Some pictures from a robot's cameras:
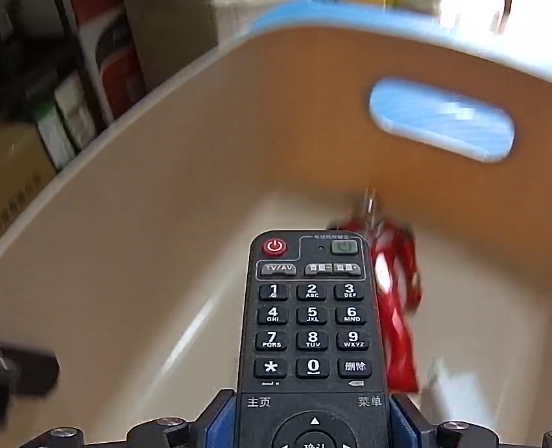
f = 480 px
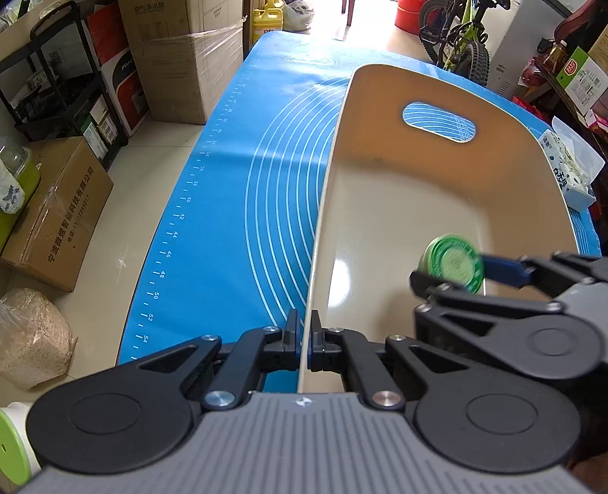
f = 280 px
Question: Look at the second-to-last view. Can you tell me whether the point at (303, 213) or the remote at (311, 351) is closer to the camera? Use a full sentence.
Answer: Between the remote at (311, 351) and the point at (303, 213), the nearer to the camera turns out to be the remote at (311, 351).

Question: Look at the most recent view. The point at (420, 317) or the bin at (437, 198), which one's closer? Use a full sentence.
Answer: Of the point at (420, 317) and the bin at (437, 198), the one nearer the lens is the point at (420, 317).

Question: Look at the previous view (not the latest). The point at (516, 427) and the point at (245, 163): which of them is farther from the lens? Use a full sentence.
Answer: Between the point at (516, 427) and the point at (245, 163), the greater distance from the camera belongs to the point at (245, 163).

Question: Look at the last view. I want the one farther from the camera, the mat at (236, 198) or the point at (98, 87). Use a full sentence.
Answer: Of the mat at (236, 198) and the point at (98, 87), the one sitting further away is the point at (98, 87).

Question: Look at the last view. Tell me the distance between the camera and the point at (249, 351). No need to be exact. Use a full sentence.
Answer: Judging by eye, the point at (249, 351) is 8cm from the camera.

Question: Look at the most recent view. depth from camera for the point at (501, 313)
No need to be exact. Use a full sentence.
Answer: Relative to the camera, the point at (501, 313) sits at a depth of 10cm.

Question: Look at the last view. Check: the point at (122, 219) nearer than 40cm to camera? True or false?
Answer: False

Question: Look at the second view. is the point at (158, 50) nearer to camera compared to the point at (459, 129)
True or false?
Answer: False

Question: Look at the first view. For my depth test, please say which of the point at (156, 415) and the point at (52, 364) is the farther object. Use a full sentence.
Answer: Between the point at (52, 364) and the point at (156, 415), the one that lies farther from the camera is the point at (156, 415).

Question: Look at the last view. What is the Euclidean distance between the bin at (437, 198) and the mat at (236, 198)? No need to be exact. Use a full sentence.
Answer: Measured point to point, the bin at (437, 198) and the mat at (236, 198) are 21cm apart.

